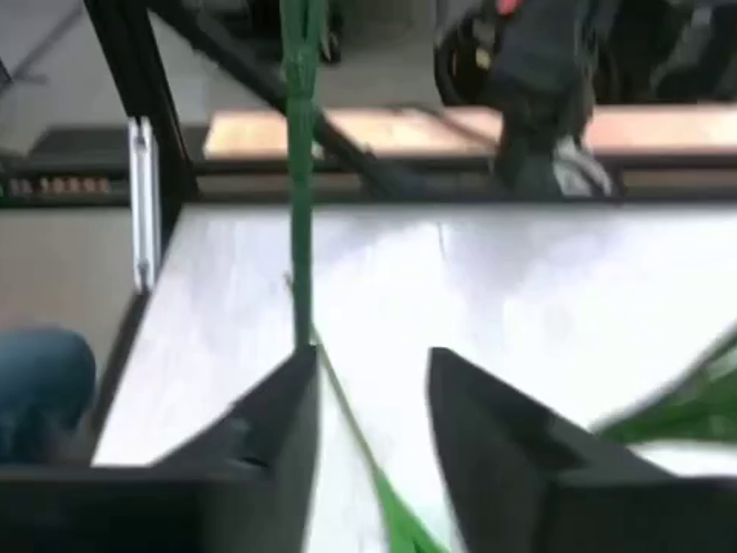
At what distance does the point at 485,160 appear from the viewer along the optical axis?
540 millimetres

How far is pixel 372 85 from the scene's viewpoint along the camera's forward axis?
235.0 centimetres

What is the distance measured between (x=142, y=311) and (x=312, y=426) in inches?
15.18

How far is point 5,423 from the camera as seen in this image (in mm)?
545

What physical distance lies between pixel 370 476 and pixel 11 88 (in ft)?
9.628

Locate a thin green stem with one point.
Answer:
(297, 183)

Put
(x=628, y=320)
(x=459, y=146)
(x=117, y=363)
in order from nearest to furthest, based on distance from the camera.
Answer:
(x=117, y=363) < (x=628, y=320) < (x=459, y=146)

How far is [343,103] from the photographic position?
2.249 metres

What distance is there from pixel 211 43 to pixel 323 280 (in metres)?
0.217

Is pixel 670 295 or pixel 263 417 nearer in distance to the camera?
pixel 263 417

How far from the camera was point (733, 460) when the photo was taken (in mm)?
351

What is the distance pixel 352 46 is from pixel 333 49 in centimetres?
16.7

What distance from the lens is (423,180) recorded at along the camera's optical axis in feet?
1.676

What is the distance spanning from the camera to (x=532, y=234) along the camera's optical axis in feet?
1.611

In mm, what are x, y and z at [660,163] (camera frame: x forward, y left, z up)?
(545, -307, 119)

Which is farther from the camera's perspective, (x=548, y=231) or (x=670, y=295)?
(x=548, y=231)

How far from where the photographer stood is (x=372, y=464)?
0.335m

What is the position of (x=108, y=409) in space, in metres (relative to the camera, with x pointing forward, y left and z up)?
(0.357, 0.196, -0.100)
